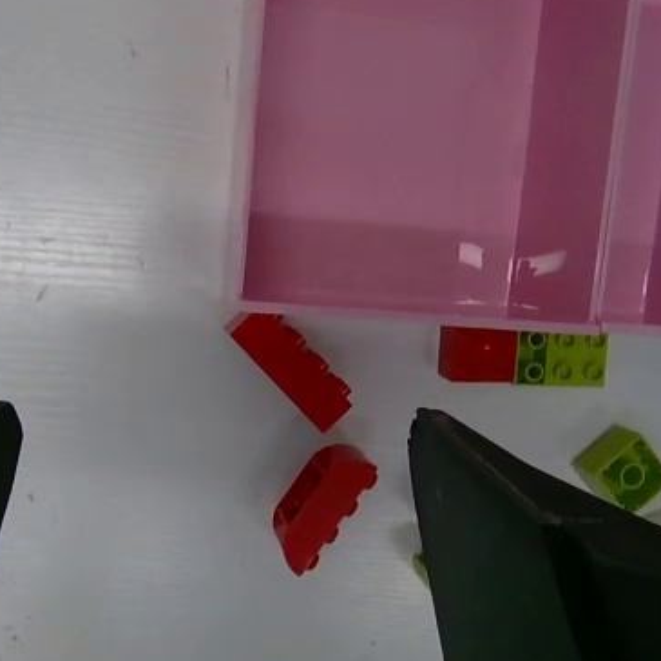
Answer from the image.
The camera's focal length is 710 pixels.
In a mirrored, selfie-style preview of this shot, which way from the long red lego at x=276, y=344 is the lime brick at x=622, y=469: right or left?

left

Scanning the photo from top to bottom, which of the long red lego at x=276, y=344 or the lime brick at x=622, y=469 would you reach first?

the long red lego

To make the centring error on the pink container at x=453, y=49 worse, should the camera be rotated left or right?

left

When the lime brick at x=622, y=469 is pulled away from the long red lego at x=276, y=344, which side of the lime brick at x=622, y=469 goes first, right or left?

right

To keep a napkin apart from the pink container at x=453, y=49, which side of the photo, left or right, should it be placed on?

left

